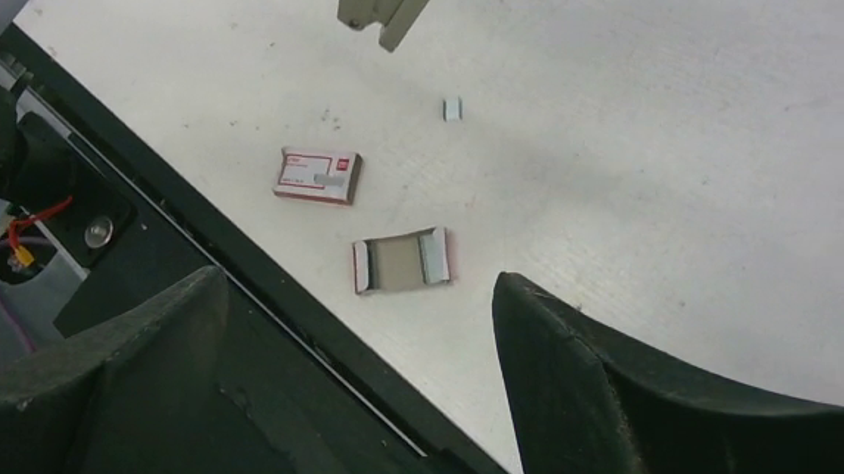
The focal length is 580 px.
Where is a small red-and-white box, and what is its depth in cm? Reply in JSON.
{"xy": [318, 175], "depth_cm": 45.1}
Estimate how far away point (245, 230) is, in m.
0.47
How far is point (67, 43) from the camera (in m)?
0.63
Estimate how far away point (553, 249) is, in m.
0.39
